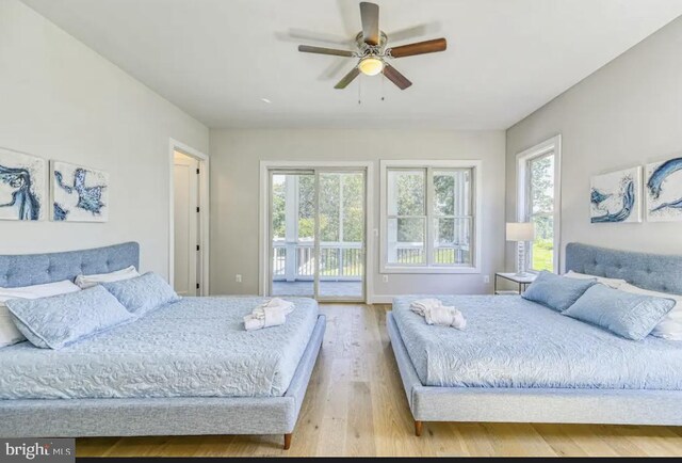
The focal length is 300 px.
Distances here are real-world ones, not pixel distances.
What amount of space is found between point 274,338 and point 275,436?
1.82 feet

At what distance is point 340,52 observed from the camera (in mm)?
2205

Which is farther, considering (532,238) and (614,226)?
(532,238)

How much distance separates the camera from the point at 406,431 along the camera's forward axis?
73.0 inches

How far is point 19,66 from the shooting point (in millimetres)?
2094

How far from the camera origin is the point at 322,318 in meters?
3.04

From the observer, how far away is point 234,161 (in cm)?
483

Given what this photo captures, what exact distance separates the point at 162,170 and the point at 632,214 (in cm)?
483

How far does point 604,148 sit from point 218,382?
3.78 meters

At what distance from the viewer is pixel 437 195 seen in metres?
4.96

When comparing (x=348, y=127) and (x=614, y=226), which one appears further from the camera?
(x=348, y=127)

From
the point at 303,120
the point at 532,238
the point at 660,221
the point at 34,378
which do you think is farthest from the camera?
the point at 303,120

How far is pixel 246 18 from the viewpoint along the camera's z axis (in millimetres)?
2234

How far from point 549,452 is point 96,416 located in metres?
2.49

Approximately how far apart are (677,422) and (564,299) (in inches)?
41.0

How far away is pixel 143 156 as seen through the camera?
3.36m

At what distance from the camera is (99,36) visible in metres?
2.48

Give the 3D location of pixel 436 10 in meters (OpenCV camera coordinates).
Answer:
(0.67, -1.56, 2.12)

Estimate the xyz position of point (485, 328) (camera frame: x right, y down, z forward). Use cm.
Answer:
(105, 70, 219)

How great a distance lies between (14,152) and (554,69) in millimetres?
4536

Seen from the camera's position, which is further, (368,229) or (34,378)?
(368,229)

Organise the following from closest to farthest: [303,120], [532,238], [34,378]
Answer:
[34,378] < [532,238] < [303,120]

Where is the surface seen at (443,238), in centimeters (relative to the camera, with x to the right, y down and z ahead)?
(170, 11, 497)
